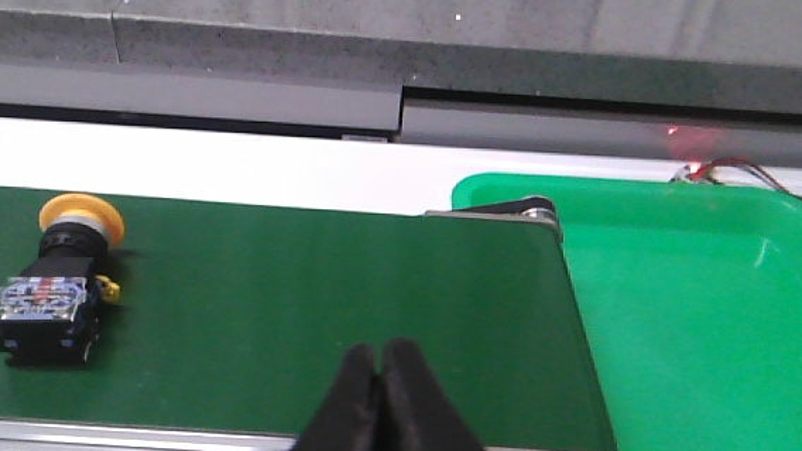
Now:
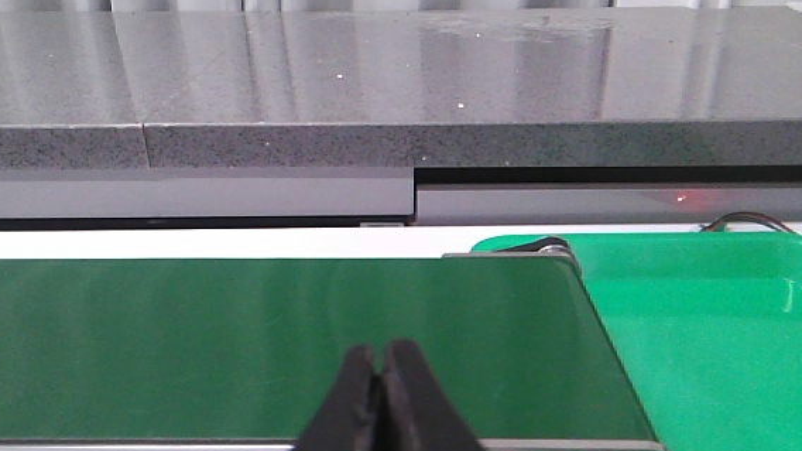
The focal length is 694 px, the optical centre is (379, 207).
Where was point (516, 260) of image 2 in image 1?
[499, 225]
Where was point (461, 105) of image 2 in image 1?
[458, 16]
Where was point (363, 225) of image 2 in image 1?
[345, 138]
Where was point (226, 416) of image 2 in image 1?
[200, 400]
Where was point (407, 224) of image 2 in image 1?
[391, 139]
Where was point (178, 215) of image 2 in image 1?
[151, 112]
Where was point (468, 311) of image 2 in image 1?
[446, 285]
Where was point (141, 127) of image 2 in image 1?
[110, 19]
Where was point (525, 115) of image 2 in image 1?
[526, 36]
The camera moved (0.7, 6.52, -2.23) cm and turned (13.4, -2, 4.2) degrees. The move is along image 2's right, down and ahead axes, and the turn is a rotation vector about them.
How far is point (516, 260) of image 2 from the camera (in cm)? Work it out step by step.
Match in image 1: (499, 225)
Lens distortion: small
With the camera's turn undone = (499, 225) rotated by (-13.4, 2, -4.2) degrees = (536, 382)
Disparity in y = 382 - 260 = 122 px
Pixels from centre = 382 - 207 = 175 px
Depth = (focal length * move down - pixels from centre * move ahead) / disparity = (694 * 6.52 - 175 * (-2.23)) / 122 = (4524.88 - (-390.25)) / 122 = 4915.13 / 122 = 40.3 cm
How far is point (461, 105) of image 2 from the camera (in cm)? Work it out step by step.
Match in image 1: (458, 16)
Lens distortion: small
With the camera's turn undone = (458, 16) rotated by (-13.4, 2, -4.2) degrees = (471, 176)
Disparity in y = 176 - 105 = 71 px
Pixels from centre = 176 - 207 = -31 px
Depth = (focal length * move down - pixels from centre * move ahead) / disparity = (694 * 6.52 - (-31) * (-2.23)) / 71 = (4524.88 - 69.13) / 71 = 4455.75 / 71 = 62.8 cm
